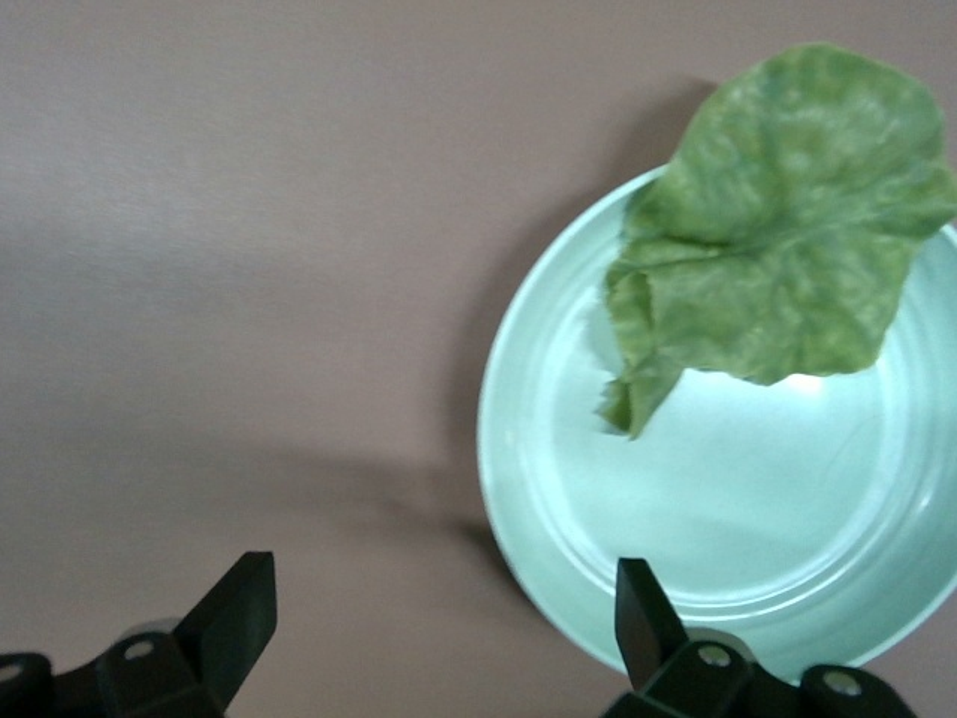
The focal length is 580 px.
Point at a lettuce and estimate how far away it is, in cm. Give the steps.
Position in the image: (778, 225)
Opposite edges: (642, 189), (890, 325)
Size in the image = √((890 − 642)² + (325 − 189)²) = 283 px
Real size ≈ 10.0 cm
Depth = focal length × real size ÷ size in the image = 580 × 10.0 ÷ 283 = 20.5 cm
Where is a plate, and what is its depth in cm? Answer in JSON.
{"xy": [748, 495], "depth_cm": 22.9}
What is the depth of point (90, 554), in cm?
21.8
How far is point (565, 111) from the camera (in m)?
0.215
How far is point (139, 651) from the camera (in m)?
0.108
